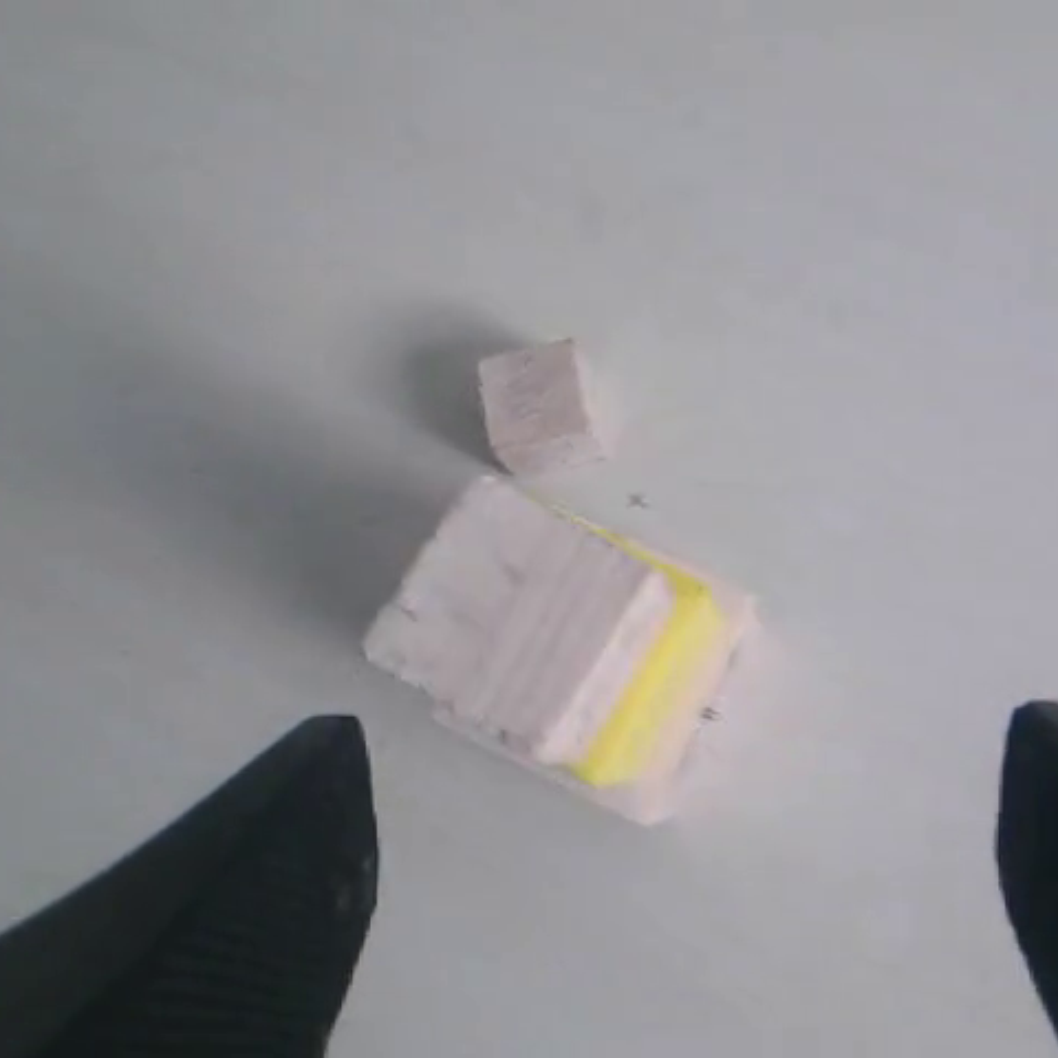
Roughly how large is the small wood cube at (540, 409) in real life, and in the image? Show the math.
Physical size ~ 5.1 cm
Endpoints: (527, 350), (554, 470)
Size in the image = sqrt((554 - 527)**2 + (470 - 350)**2) = 123 px
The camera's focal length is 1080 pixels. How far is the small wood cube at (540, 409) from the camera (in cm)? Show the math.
Distance from the camera = focal length * physical size / size in the image = 1080 * 5.1 / 123 = 44.8 cm
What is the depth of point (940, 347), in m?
0.450
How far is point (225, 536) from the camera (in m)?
0.463
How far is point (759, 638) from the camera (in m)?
0.425
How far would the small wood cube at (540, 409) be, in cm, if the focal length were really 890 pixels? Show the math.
Distance from the camera = focal length * physical size / size in the image = 890 * 5.1 / 123 = 36.9 cm
